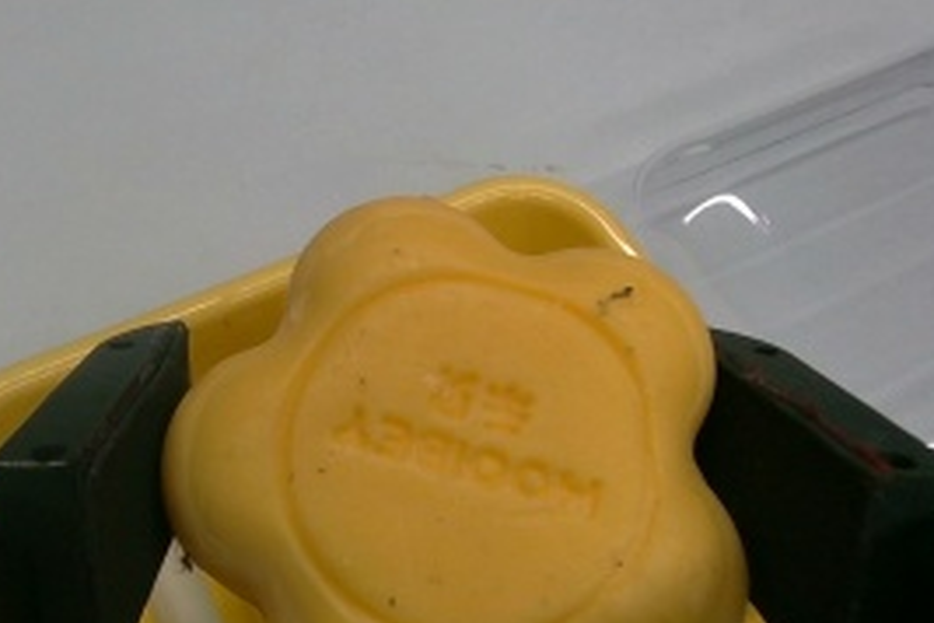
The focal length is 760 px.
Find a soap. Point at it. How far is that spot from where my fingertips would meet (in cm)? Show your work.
Where the fingertips would meet: pixel (421, 383), depth: about 11.4 cm
Soap: pixel (442, 498), depth: about 7.0 cm
Ahead = object depth - fingertip depth = 7.0 - 11.4 = -4.4 cm
Right of the fingertips: about -0.2 cm
Down from the fingertips: about 0.8 cm
Total distance = sqrt(ahead^2 + right^2 + down^2) = sqrt((-4.4)^2 + (-0.2)^2 + 0.8^2) = 4.5 cm
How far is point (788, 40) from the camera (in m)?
0.21
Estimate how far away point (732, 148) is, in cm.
19.6
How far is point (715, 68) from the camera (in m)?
0.21
